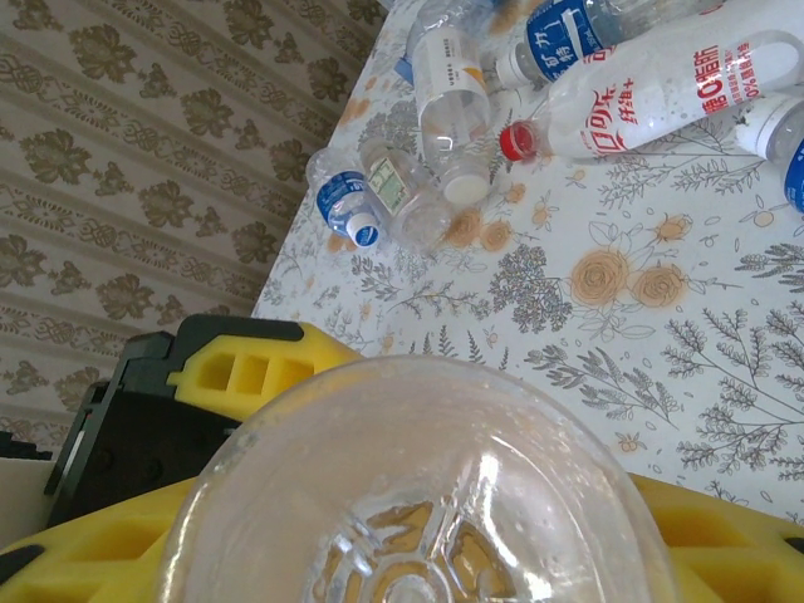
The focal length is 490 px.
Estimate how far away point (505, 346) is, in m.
0.37
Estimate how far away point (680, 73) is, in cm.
28.9
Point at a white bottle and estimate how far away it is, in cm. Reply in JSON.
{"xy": [637, 91], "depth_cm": 30.6}
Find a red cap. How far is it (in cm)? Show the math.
Location: (518, 138)
Edge pixels: (514, 122), (523, 158)
Apparent size = √((523 - 514)² + (158 - 122)²) = 37 px
True size ≈ 3.0 cm
Depth = focal length × true size / apparent size = 490 × 3.0 / 37 = 39.7 cm
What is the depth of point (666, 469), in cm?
26.6
